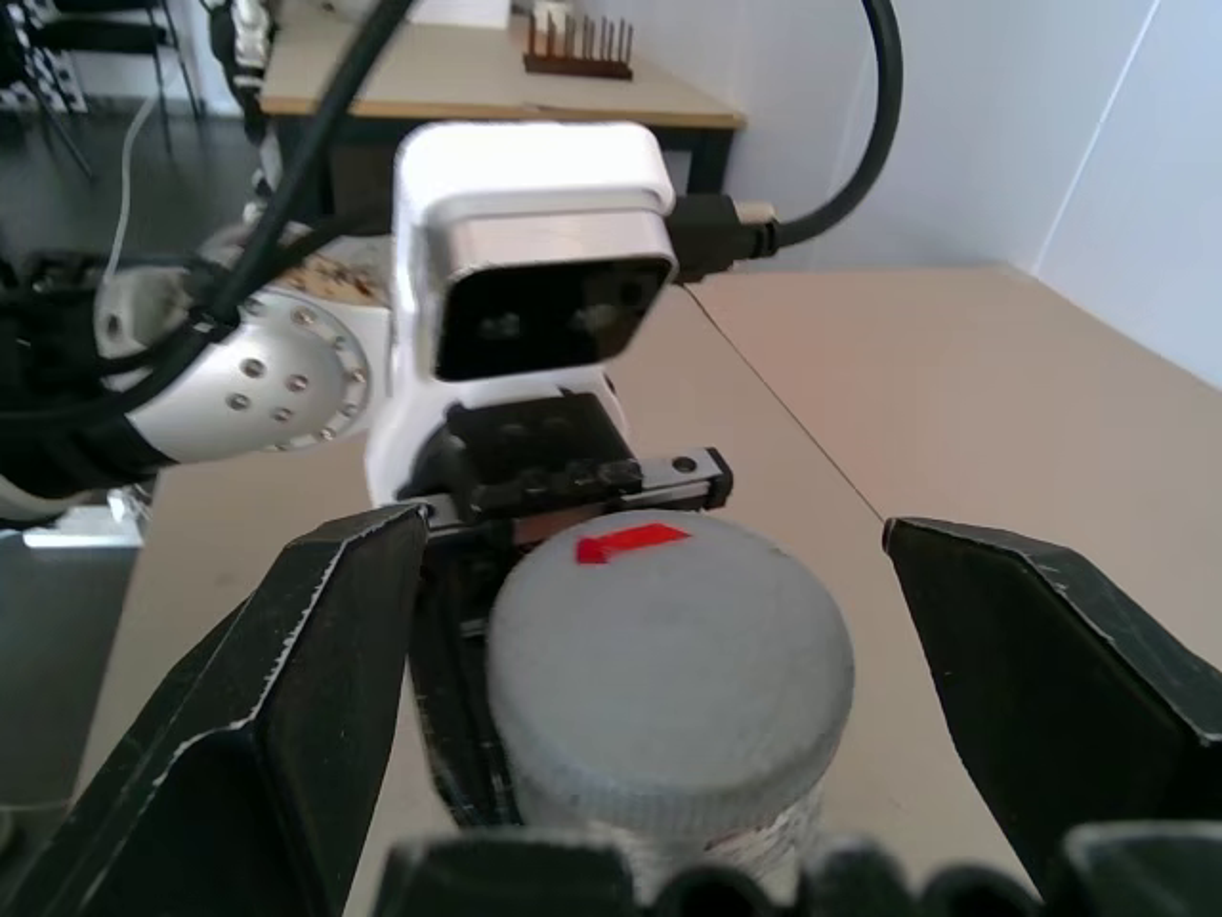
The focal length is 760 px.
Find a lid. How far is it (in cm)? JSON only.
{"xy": [673, 658], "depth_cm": 9.3}
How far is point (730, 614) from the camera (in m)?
0.099
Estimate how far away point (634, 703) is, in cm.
8.7
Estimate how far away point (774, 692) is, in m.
0.090
